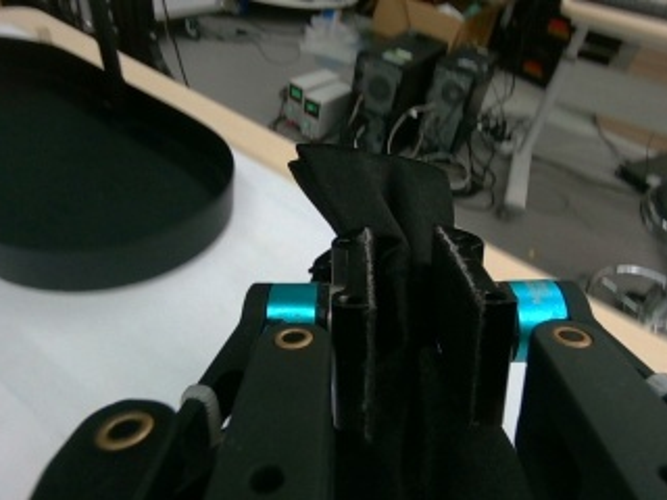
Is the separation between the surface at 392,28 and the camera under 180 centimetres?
no
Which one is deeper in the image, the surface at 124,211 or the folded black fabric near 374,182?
surface at 124,211
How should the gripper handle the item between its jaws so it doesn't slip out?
Keep the jaws firmly closed on it.
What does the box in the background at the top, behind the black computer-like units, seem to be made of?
Cardboard.
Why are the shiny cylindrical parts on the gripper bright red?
They're blue, not red.
